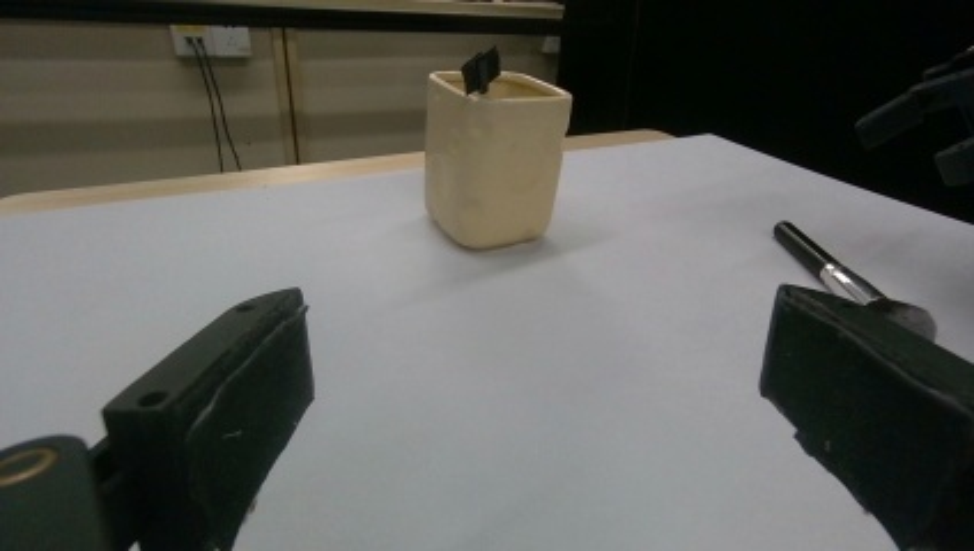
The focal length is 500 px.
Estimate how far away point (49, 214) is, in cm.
34.8
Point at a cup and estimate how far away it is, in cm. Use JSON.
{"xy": [495, 159], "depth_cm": 31.9}
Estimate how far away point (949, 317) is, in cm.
34.3
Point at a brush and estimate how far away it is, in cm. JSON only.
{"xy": [853, 283], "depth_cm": 33.9}
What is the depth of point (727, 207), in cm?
48.0
